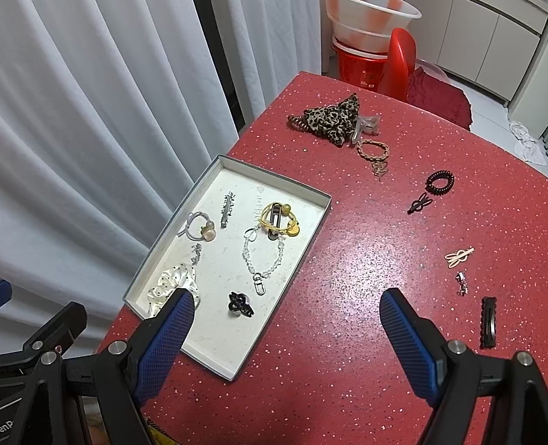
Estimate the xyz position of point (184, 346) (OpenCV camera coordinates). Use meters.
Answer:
(-0.126, 0.172, 0.333)

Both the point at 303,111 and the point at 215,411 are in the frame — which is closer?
the point at 215,411

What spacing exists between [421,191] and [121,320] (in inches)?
21.48

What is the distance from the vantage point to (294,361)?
1.053ft

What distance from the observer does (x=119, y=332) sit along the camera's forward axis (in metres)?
0.365

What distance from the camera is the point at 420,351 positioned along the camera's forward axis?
74mm

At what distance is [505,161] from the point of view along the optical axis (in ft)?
1.335

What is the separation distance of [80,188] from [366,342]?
1.879 ft

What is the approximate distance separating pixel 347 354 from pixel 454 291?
185mm

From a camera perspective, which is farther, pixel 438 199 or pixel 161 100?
pixel 161 100

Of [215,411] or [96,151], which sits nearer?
[215,411]

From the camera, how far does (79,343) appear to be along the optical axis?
52.2cm

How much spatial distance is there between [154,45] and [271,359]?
54.5 centimetres

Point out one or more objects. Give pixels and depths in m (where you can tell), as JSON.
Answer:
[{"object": "braided brown bracelet", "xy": [373, 152]}, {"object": "black barrette", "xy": [488, 322], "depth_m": 0.288}, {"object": "small black clip", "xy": [418, 202], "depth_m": 0.391}, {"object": "speckled red table", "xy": [336, 359], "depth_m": 0.314}, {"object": "pale bow-shaped clip", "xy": [458, 257], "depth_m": 0.342}, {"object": "tiny silver charm", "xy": [461, 282], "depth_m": 0.327}]

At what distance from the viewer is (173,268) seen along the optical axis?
1.269ft

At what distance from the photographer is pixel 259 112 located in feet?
2.664

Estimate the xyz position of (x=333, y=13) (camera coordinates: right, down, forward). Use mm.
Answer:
(241, -885, 864)

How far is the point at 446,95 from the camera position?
0.826 metres
